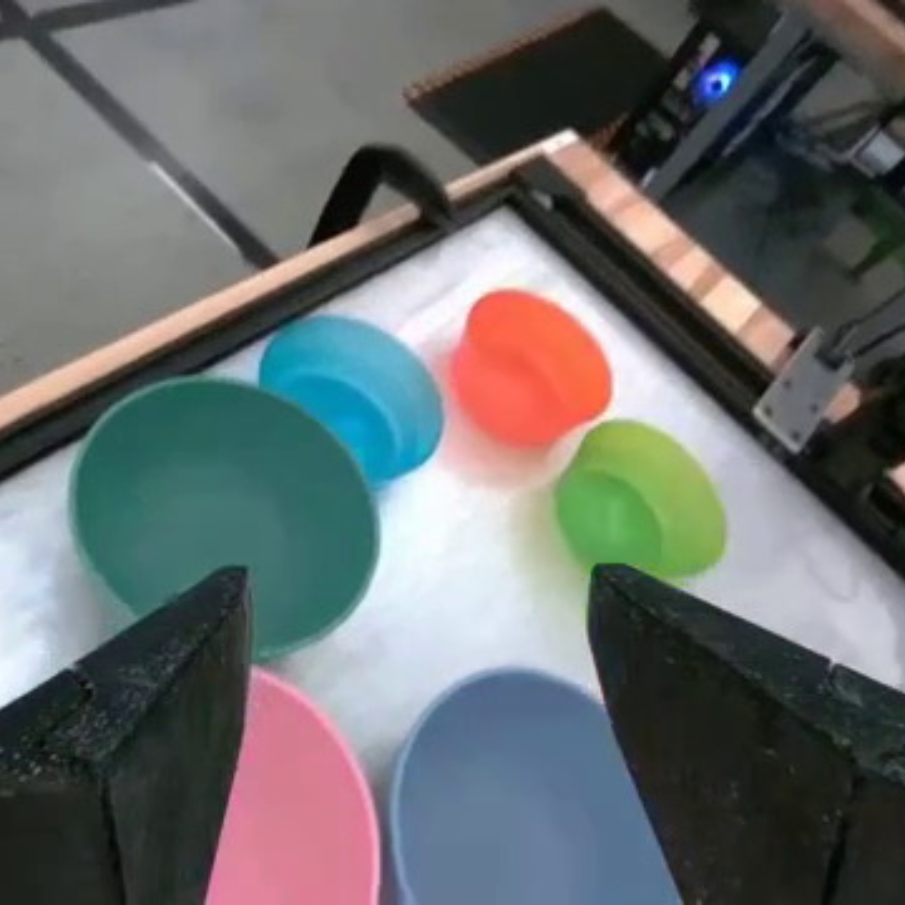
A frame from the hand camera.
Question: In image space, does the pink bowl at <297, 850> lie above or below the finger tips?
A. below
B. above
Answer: A

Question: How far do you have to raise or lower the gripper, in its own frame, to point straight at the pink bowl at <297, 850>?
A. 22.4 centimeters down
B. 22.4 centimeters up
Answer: A

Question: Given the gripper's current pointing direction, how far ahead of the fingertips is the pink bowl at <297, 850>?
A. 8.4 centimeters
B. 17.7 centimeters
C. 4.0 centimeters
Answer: B

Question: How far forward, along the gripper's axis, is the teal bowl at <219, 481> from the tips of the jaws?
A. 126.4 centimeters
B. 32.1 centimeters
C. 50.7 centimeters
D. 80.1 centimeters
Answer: B

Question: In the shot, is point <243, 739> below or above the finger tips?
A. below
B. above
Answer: A

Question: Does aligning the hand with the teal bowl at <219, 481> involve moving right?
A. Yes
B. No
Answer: B

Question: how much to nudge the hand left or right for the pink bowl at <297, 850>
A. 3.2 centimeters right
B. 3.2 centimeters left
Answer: B

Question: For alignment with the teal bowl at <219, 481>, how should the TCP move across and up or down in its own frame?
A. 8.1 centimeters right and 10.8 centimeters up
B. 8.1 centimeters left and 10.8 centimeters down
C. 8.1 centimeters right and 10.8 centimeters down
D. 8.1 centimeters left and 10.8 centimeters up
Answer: B

